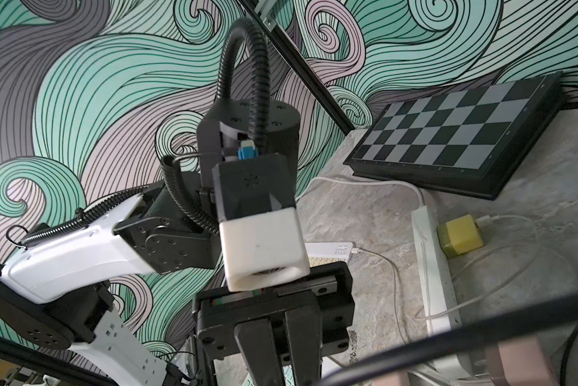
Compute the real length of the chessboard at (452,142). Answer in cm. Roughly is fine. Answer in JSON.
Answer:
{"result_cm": 34}
